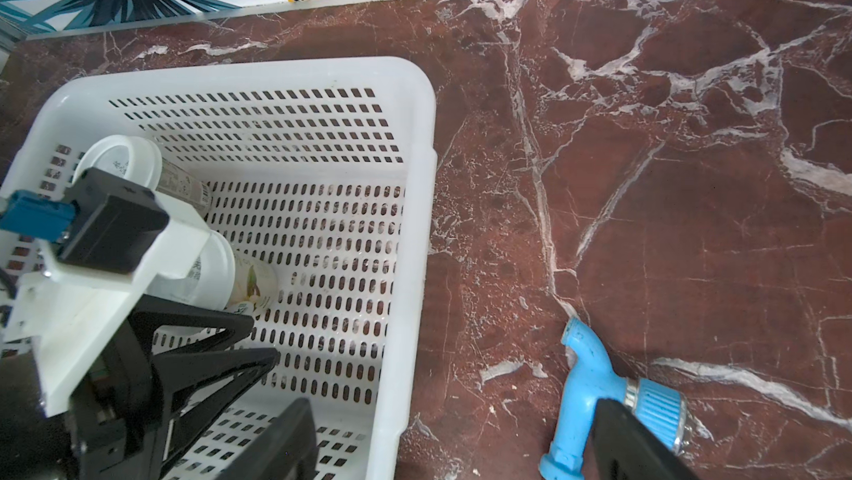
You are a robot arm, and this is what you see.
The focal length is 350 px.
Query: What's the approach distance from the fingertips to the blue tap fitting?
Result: Around 8.0 centimetres forward.
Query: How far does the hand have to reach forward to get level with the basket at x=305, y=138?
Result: 23.4 centimetres more.
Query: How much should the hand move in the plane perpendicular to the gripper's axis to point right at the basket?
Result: 12.8 centimetres left and 0.9 centimetres up.
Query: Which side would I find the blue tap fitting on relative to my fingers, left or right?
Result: Confirmed: right.
